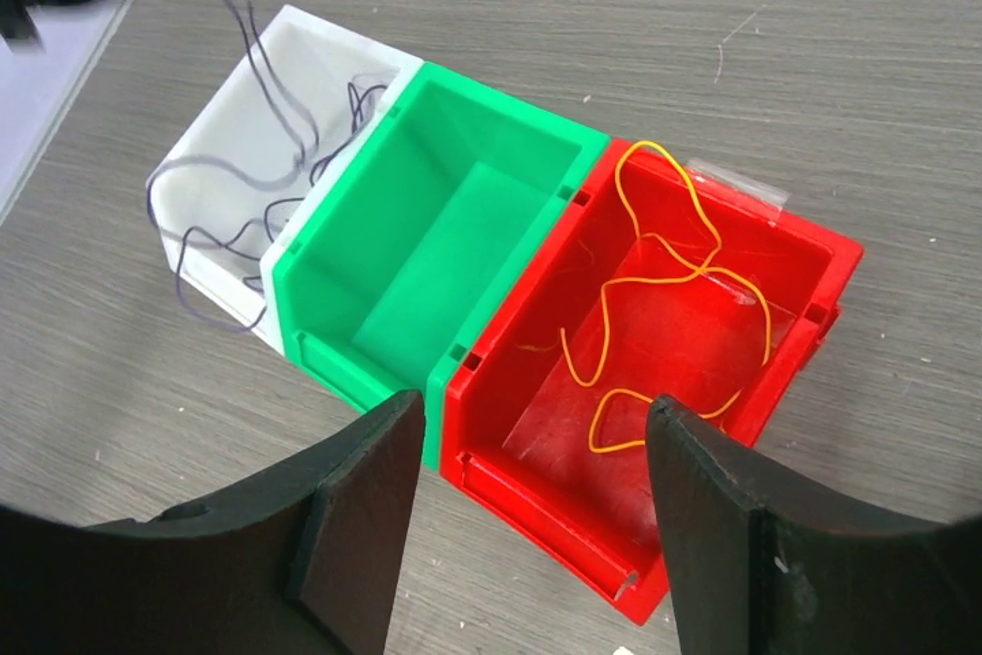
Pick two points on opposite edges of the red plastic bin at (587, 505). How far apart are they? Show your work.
True size ≈ 11.8 cm
Edge pixels: (513, 288), (756, 438)
Size in pixels = √((756 - 513)² + (438 - 288)²) = 286 px
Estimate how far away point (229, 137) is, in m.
0.366
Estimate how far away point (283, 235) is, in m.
0.309
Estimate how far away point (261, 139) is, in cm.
38.4
